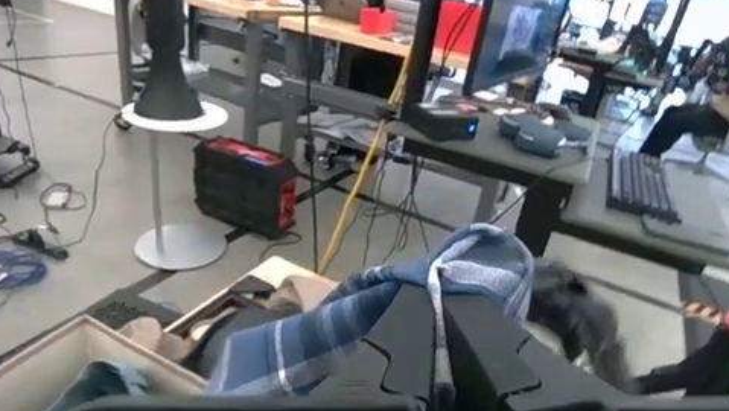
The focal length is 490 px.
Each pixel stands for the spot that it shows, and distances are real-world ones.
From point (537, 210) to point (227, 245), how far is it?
177.2 centimetres

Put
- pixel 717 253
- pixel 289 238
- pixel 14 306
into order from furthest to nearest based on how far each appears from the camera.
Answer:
1. pixel 289 238
2. pixel 14 306
3. pixel 717 253

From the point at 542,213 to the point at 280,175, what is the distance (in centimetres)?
158.1

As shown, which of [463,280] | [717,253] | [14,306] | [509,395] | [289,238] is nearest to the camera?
[509,395]

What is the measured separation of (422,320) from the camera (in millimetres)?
82

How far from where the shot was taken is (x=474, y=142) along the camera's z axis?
1118mm

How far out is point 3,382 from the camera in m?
0.484

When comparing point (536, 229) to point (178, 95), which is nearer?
point (536, 229)

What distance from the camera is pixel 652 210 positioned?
111.4 cm

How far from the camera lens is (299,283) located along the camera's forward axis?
0.747 metres

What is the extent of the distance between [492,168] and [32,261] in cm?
201.9

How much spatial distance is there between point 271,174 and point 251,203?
0.226 meters

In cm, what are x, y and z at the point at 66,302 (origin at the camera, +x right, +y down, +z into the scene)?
(-116.9, 38.1, 196.2)

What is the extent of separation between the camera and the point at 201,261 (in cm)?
233.7

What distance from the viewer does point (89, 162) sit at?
10.115ft

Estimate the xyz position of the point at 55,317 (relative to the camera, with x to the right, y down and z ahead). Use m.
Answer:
(-1.159, 0.421, 1.877)

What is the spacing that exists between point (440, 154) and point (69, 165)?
8.897 ft

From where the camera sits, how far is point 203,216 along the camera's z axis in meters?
2.703

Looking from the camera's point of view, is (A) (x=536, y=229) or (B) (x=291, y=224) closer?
(A) (x=536, y=229)

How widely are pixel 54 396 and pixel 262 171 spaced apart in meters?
1.973

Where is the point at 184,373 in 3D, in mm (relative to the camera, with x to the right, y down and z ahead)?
(-182, 171, 502)

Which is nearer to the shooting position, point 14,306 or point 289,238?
point 14,306

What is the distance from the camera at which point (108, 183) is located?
113.80 inches
